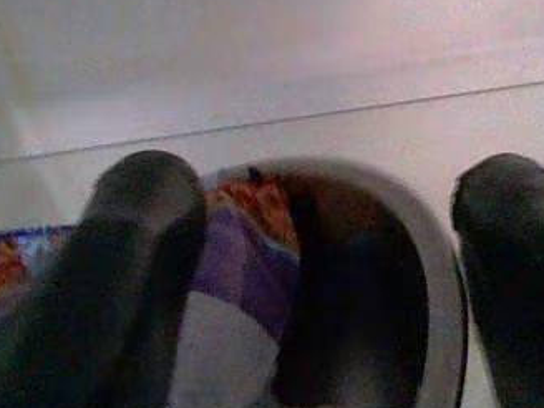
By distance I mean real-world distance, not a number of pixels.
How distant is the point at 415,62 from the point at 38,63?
14.4 centimetres

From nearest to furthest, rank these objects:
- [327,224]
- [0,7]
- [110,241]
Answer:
[110,241]
[327,224]
[0,7]

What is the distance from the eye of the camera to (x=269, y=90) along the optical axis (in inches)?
10.33

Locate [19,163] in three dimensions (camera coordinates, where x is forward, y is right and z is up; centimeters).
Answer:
(27.1, -10.2, 1.7)

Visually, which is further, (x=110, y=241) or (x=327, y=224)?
(x=327, y=224)

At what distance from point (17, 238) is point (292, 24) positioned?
4.97 inches

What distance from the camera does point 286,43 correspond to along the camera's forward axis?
0.248 metres

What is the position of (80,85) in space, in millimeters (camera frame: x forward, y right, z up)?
(259, -75, 46)

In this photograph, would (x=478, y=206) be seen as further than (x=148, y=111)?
No

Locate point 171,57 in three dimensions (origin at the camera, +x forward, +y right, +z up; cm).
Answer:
(25.1, -3.8, 5.6)

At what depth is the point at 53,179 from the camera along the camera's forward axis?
11.05 inches

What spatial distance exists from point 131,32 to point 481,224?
0.187 meters

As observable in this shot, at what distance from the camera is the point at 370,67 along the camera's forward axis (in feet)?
0.837

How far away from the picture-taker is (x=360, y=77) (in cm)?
25.8

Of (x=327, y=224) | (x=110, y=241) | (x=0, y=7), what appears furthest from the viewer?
(x=0, y=7)

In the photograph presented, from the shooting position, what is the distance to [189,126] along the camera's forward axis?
274 mm

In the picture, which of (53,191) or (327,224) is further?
(53,191)

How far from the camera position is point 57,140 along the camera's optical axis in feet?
0.907

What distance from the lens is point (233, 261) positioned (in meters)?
0.131

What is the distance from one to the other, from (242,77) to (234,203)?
125 mm

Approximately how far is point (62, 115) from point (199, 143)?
2.21 inches

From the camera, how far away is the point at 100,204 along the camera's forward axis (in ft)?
0.286
